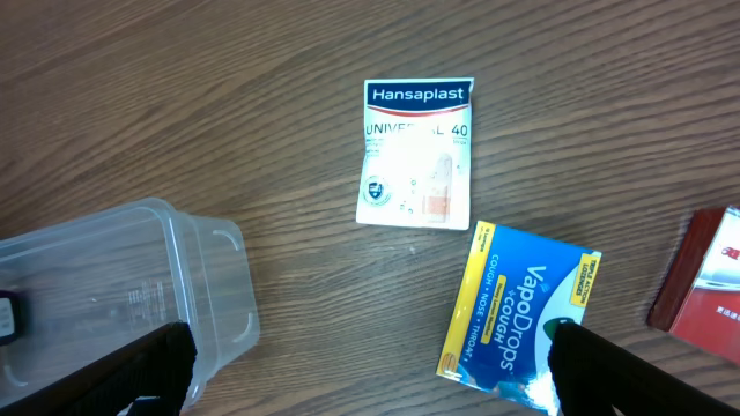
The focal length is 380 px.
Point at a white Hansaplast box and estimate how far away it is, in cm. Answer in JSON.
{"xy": [416, 151], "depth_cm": 25.9}
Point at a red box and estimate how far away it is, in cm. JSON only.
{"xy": [705, 290], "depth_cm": 22.4}
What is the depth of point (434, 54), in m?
0.303
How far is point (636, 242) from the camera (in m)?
0.261
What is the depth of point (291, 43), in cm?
33.3
